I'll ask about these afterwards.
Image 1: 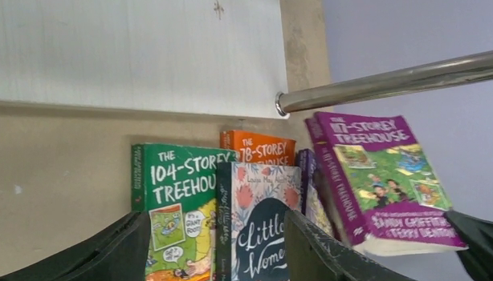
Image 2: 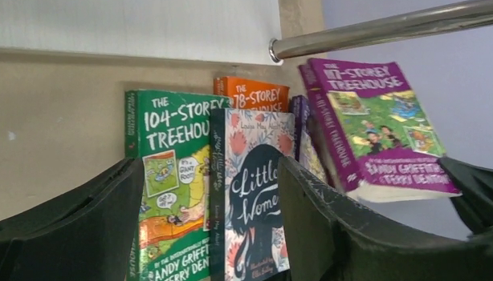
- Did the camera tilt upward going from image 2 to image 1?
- Yes
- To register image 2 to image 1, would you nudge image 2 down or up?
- Down
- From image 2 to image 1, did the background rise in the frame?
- No
